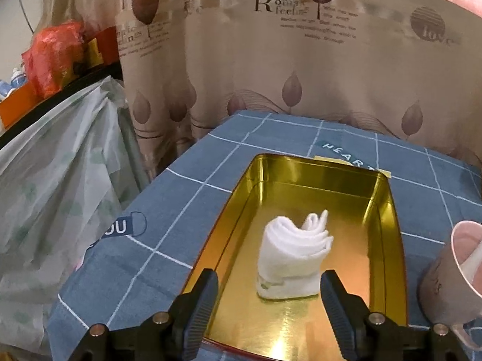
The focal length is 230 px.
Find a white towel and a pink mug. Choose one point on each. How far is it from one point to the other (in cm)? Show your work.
White towel: pixel (291, 253), depth ≈ 15.5 cm
Pink mug: pixel (449, 300), depth ≈ 14.4 cm
Gap across the image ≈ 15.2 cm
Depth gap = 15.5 - 14.4 = 1.1 cm
Total distance = √(gap across the image² + depth gap²) = √(15.2² + 1.1²) = 15.2 cm
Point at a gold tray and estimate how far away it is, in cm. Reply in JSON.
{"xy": [291, 332], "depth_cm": 18.3}
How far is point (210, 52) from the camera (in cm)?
42.2
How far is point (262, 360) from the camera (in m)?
0.129
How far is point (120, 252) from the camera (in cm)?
23.4
